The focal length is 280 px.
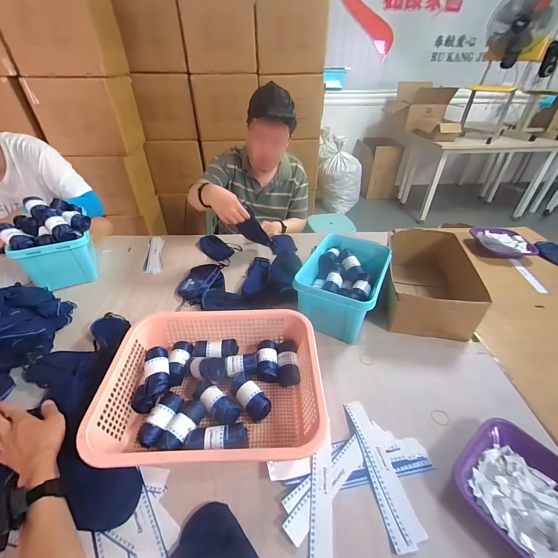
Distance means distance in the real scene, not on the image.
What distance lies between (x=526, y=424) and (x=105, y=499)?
0.799 metres

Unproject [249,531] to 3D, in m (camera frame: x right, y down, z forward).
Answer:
(-0.045, 0.382, 0.416)

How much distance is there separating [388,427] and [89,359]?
65.3cm

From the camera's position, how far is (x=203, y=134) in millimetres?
2164

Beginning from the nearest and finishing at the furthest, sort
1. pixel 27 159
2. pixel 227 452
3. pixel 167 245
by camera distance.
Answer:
pixel 227 452
pixel 167 245
pixel 27 159

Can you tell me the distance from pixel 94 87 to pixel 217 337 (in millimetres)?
1904

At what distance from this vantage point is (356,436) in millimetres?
518

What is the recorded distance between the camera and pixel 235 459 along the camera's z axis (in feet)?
1.334

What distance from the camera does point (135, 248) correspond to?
107.3 centimetres

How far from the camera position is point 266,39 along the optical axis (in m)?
1.863

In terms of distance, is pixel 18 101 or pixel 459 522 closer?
pixel 459 522

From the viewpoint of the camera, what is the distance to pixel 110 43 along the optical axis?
1755mm

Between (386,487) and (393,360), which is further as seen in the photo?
(393,360)

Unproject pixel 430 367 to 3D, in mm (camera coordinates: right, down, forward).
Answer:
(372, 217, 678)

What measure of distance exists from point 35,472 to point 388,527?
0.533 m

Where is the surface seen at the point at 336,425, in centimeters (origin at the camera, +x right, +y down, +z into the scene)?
(11.4, 28.9, 54.4)

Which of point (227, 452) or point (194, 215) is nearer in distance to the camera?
point (227, 452)

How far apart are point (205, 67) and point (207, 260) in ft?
5.607

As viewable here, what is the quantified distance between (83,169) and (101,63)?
669 mm

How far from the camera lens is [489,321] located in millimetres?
813

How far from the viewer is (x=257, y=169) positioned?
1.165 m

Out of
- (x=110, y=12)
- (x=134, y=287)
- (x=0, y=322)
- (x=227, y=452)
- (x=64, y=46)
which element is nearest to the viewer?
(x=227, y=452)

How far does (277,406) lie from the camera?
0.558 meters
